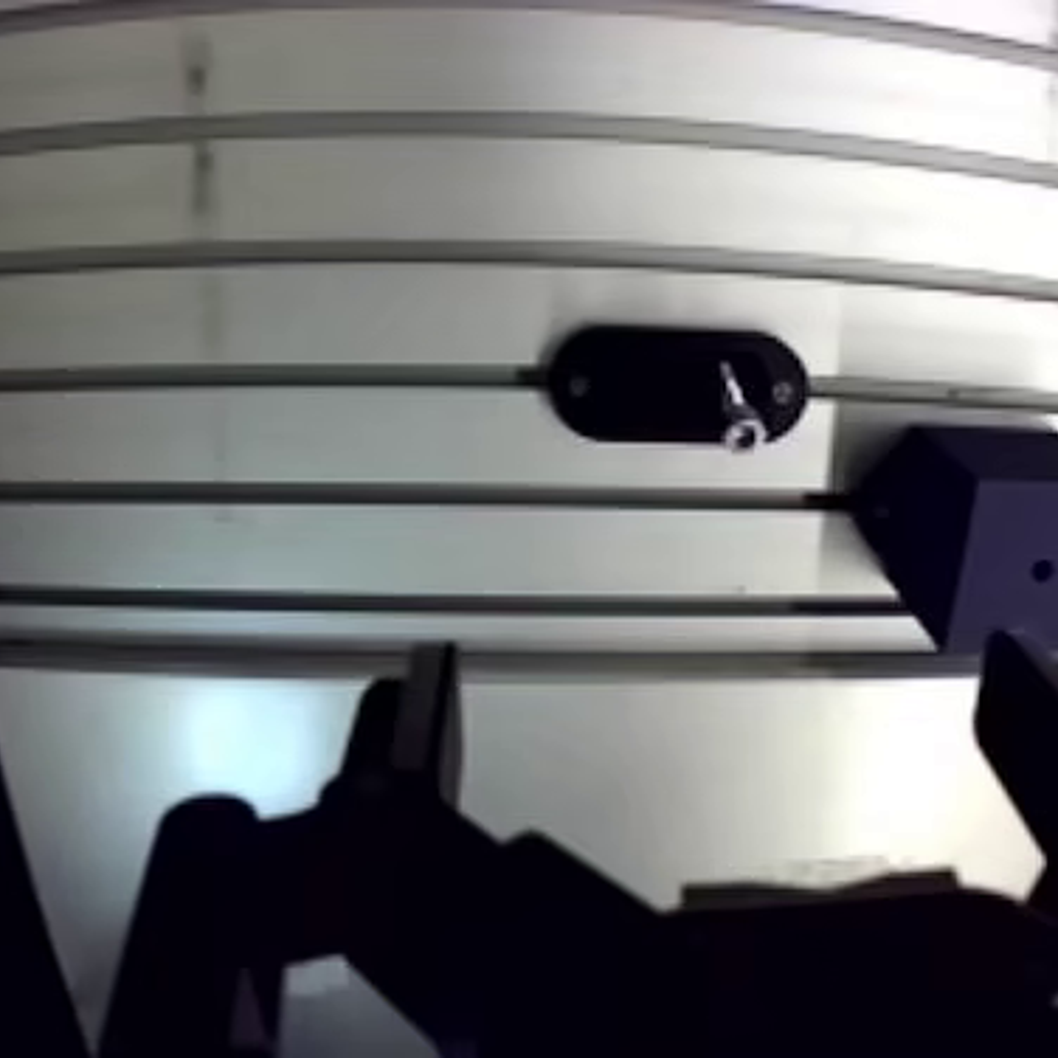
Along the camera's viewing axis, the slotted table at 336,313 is forty-one centimetres out.
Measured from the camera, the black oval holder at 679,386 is forty-one centimetres away.
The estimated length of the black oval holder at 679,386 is eleven centimetres.
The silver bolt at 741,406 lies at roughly thirty-nine centimetres from the camera.
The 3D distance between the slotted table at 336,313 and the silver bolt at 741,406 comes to sixteen centimetres.
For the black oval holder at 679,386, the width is five centimetres.
